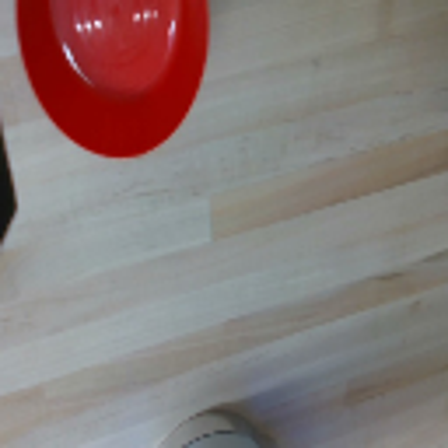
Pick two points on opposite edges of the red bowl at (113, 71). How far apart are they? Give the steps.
True size ≈ 10.9 cm
Edge pixels: (29, 78), (201, 78)
Apparent size = 201 - 29 = 172 px
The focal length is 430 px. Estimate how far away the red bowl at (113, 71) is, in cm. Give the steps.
Depth = focal length × true size / apparent size = 430 × 10.9 / 172 = 27.2 cm
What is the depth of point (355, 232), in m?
0.399
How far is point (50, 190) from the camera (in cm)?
32.1
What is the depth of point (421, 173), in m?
0.394
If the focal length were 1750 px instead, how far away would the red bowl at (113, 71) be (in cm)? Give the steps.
Depth = focal length × true size / apparent size = 1750 × 10.9 / 172 = 110.9 cm
